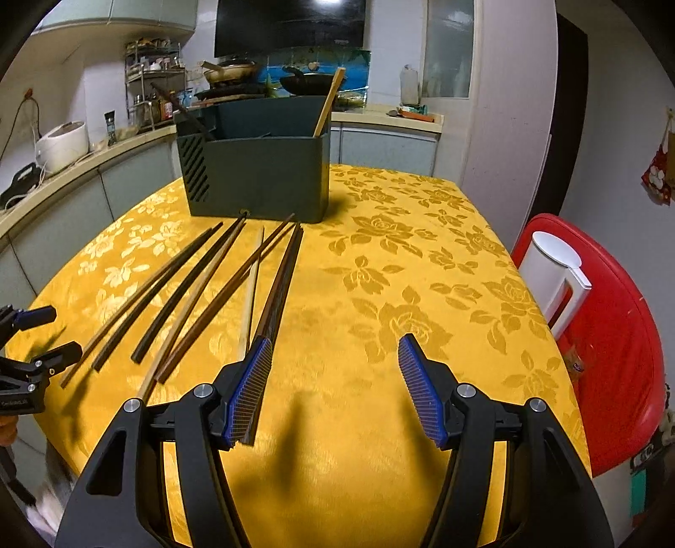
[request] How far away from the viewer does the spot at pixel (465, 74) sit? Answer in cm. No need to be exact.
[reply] Close to 58 cm.
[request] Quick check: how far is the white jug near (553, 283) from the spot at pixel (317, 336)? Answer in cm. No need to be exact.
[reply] They're about 48 cm apart.
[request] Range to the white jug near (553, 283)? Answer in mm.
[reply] Its depth is about 379 mm.
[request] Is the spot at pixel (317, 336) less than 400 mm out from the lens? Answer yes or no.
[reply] yes
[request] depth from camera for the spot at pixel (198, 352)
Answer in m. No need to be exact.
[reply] Approximately 0.17 m.
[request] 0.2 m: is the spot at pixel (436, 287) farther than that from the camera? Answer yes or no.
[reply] yes
